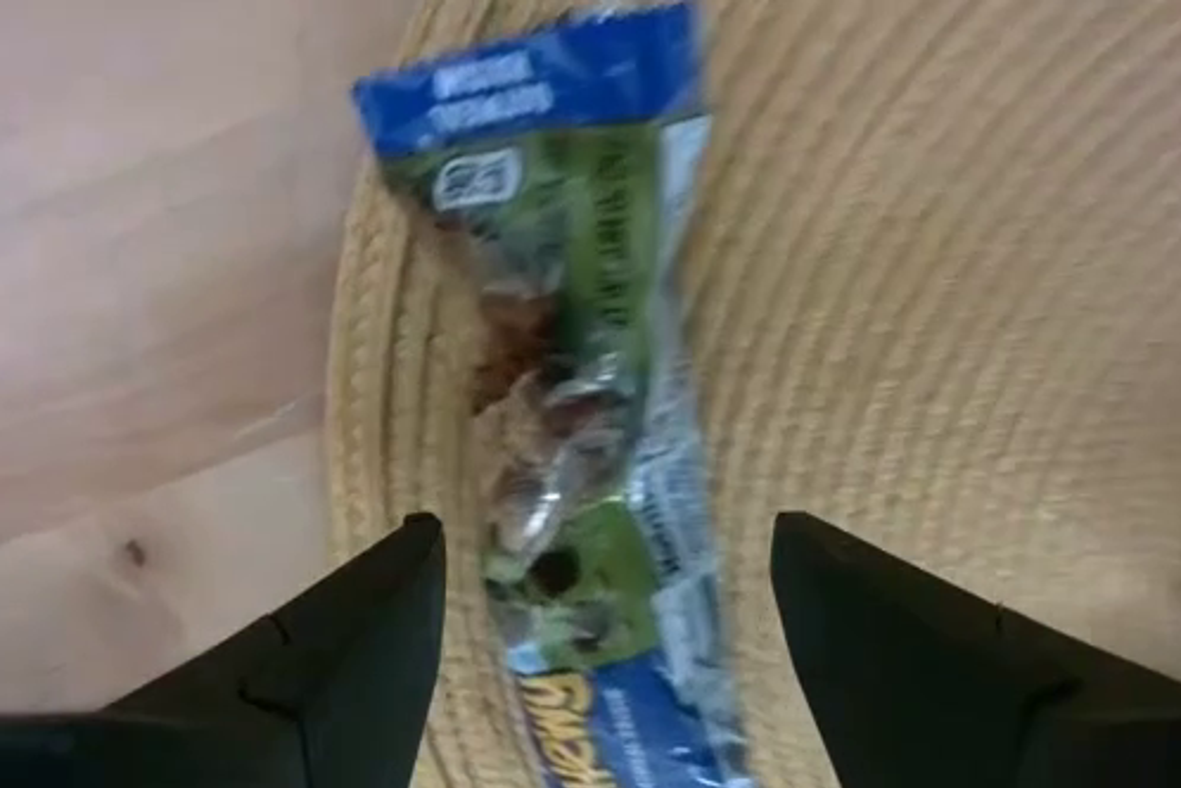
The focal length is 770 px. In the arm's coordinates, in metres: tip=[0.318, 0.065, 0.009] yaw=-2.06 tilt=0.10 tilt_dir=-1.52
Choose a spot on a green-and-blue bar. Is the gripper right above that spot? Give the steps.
Green-and-blue bar: at (596, 452)
Spot straight below the gripper: (627, 548)
Gap right in the image ≈ -0.004 m
Gap up in the image ≈ 0.015 m
Image right, in the arm's axes = (cos(yaw), sin(yaw)) = (cos(-2.06), sin(-2.06)) = (-0.470, -0.883)
Image up, in the arm's axes = (-sin(yaw), cos(yaw)) = (0.883, -0.470)
Move = gap right · image right + gap up · image up = -0.004 · (-0.470, -0.883) + 0.015 · (0.883, -0.470) = (0.015, -0.004) m
Goal = tip + move = (0.318, 0.065) + (0.015, -0.004) = (0.333, 0.061) m
Length of the move = √(0.015² + (-0.004)²) = 0.016 m
Lined up (within 0.02 m)? 0.016 < 0.02, so yes
